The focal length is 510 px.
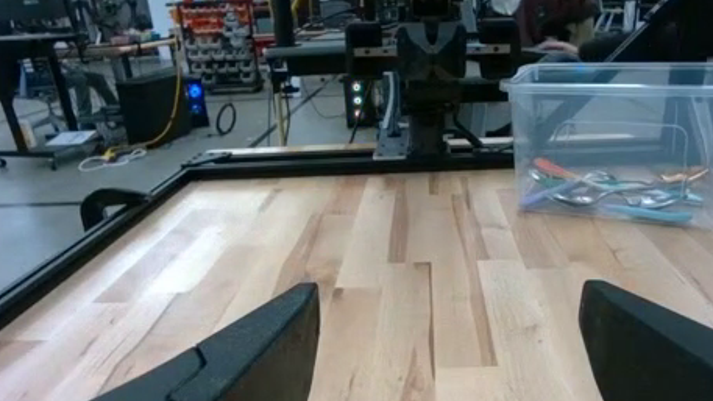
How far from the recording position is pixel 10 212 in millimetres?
3592

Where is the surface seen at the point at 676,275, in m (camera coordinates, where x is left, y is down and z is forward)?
(-0.283, 0.066, 0.418)

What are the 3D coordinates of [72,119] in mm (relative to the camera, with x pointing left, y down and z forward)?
(2539, -726, 4813)

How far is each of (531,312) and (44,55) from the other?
501.1cm

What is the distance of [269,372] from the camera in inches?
3.10

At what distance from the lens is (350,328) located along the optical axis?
401 mm

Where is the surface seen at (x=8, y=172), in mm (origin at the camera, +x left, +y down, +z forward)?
(2901, -231, 4516)

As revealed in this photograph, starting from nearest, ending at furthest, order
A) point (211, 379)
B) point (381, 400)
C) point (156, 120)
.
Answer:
point (211, 379)
point (381, 400)
point (156, 120)

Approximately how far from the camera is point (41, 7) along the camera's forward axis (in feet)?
14.319

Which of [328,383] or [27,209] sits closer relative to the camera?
[328,383]

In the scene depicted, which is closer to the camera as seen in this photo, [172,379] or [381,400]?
[172,379]

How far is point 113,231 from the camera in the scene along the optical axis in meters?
0.619

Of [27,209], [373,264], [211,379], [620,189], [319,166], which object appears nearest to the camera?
[211,379]

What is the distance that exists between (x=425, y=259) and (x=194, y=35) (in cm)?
520.0

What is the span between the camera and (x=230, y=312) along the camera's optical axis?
44.1 cm

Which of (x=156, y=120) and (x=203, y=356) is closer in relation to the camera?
(x=203, y=356)

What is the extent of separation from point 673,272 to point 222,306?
40.0 centimetres

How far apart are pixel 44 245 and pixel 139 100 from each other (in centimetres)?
217.2

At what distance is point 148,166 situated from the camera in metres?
4.381

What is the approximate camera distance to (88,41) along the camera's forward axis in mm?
4574

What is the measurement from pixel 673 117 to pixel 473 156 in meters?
0.298

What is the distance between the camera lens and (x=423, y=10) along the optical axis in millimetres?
554

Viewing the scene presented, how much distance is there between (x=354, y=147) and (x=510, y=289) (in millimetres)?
483
